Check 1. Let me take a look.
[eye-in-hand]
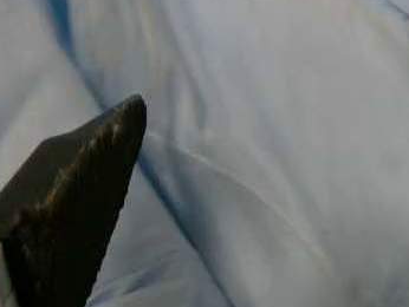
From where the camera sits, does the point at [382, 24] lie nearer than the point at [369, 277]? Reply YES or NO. NO
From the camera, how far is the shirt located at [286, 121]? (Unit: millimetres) 143
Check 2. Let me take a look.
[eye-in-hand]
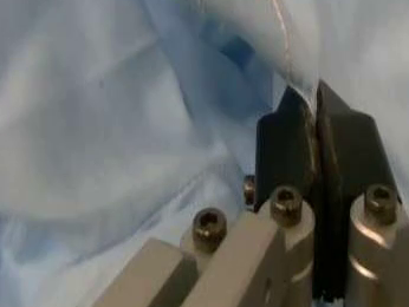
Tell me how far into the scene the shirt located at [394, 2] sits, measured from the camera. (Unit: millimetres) 137
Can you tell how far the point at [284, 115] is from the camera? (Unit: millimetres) 116
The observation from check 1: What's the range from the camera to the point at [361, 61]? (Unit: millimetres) 138
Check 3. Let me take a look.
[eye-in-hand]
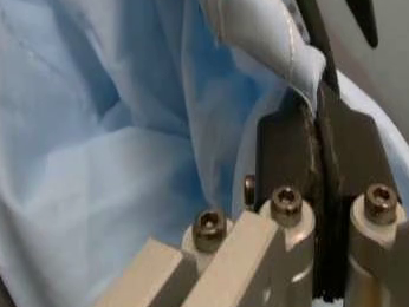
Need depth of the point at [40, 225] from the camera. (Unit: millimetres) 222
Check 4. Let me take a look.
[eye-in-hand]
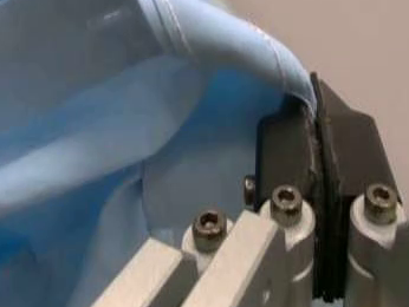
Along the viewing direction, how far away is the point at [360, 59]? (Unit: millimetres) 548
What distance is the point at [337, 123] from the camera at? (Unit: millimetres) 108
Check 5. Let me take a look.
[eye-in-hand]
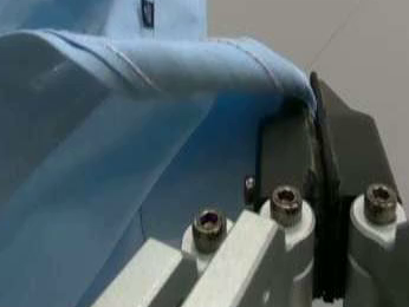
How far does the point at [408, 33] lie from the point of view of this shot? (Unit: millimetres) 576
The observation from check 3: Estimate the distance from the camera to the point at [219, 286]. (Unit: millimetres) 68
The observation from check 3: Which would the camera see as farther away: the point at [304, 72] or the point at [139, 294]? point at [304, 72]
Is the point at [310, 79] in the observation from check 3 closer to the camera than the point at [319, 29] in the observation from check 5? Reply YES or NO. YES
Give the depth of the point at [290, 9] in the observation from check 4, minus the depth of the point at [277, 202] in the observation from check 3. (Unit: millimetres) 514
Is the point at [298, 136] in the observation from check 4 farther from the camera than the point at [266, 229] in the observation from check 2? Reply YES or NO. YES
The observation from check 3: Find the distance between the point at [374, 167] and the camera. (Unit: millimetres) 94
